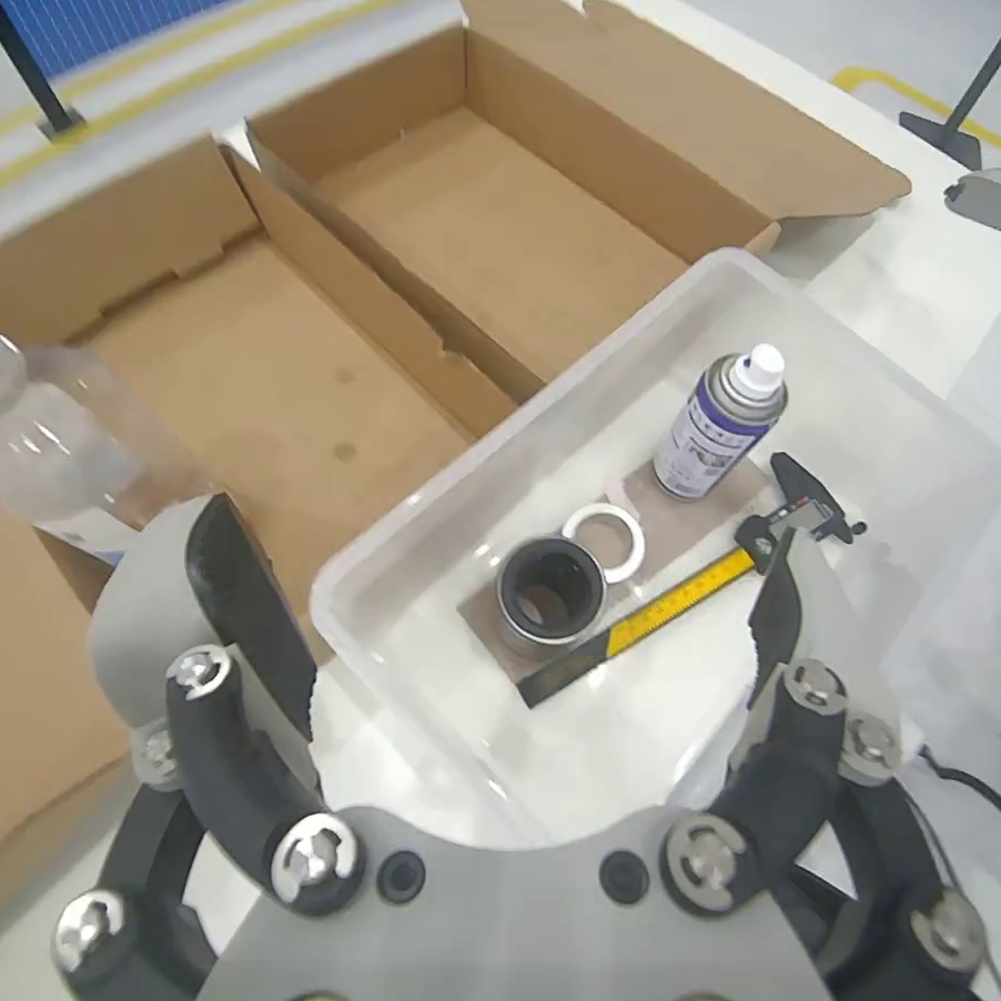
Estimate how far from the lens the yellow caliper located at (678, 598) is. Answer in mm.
307 mm.

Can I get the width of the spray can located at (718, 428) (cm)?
4.1 cm.

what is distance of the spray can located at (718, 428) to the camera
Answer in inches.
10.4 in.

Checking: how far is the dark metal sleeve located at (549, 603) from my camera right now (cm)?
27.1 cm.

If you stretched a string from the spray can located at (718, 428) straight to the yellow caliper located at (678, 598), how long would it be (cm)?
10.2 cm.

